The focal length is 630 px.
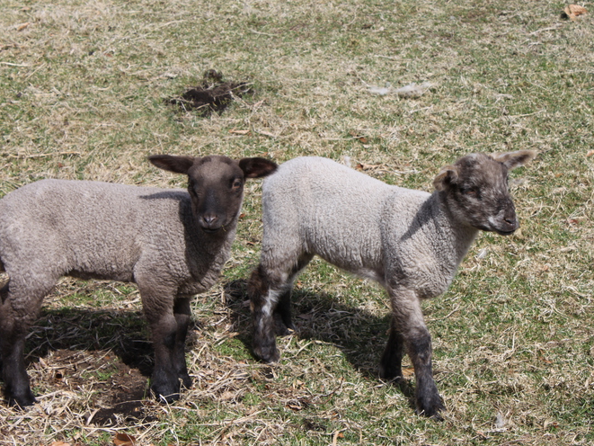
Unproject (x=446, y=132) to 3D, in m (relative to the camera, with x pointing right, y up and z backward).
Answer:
(2.28, 1.38, -9.53)

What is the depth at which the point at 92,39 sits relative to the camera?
11589 millimetres

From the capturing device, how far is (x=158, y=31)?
39.4ft

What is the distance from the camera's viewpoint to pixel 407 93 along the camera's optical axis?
10.3 metres

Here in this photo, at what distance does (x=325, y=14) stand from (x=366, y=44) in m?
1.43

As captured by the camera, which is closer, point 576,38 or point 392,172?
point 392,172

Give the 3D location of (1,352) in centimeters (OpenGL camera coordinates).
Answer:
(-250, -110, -536)

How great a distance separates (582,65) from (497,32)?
176 cm

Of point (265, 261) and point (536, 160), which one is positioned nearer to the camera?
point (265, 261)

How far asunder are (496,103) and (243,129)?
4056mm

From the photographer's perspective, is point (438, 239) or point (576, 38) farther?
point (576, 38)

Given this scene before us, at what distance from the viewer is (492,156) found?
5597 mm

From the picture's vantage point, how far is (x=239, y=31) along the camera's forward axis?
39.5 feet

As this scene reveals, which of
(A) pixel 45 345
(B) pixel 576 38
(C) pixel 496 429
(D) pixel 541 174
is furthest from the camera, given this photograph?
(B) pixel 576 38

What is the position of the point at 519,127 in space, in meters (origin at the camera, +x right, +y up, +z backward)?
(3.38, 1.45, -9.45)

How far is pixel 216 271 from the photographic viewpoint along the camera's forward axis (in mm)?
5692

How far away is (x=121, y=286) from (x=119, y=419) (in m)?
2.25

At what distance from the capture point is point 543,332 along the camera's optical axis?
21.5 feet

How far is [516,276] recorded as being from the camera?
7299 mm

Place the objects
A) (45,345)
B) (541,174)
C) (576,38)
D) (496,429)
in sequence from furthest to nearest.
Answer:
(576,38) → (541,174) → (45,345) → (496,429)

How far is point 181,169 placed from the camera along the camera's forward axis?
570cm

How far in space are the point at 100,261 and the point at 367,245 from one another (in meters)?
2.39

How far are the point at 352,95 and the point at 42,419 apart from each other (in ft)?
23.0
